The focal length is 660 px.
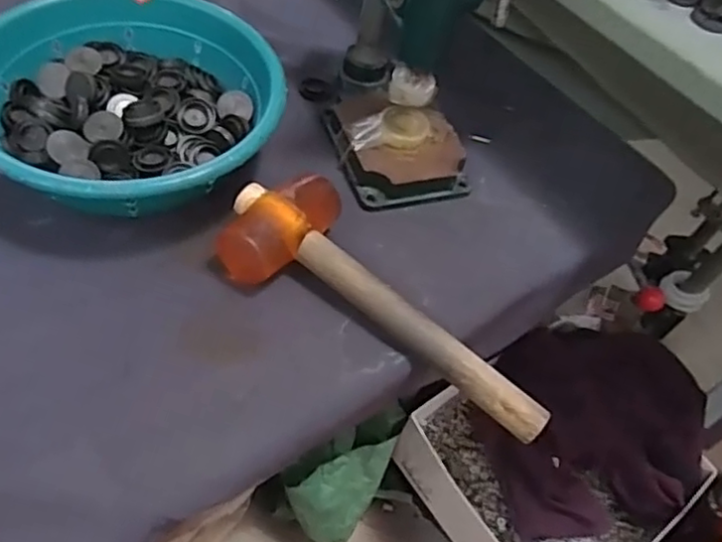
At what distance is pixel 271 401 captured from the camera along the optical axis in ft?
1.594

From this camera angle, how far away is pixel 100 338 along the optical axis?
0.500 m

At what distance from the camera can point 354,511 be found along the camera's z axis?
84.4 centimetres

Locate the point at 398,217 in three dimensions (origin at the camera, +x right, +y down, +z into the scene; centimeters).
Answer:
(3.5, -5.0, 61.9)

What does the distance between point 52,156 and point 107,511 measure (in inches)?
11.31

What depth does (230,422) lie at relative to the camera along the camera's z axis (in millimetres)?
474

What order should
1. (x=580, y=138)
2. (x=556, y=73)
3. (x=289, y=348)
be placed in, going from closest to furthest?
1. (x=289, y=348)
2. (x=580, y=138)
3. (x=556, y=73)

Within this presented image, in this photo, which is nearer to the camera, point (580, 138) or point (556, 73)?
point (580, 138)

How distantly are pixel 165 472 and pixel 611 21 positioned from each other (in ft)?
1.630

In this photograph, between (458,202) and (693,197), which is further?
(693,197)

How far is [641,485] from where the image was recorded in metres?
0.815

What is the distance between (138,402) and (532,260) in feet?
1.181

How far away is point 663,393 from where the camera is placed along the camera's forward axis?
851 millimetres

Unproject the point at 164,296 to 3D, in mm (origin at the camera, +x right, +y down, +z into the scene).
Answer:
(-160, 21, 529)

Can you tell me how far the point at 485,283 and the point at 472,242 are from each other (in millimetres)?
47

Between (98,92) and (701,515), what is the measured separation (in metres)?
0.906

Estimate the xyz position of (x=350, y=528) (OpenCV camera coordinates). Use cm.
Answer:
(-1.4, 33.4, 85.2)

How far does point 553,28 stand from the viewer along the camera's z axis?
770 mm

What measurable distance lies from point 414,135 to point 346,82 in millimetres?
126

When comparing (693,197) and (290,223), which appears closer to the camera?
(290,223)

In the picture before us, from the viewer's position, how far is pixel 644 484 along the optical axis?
81.3 cm

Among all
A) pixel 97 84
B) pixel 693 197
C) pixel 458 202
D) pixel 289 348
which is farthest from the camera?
pixel 693 197

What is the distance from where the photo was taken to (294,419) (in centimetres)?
48.6
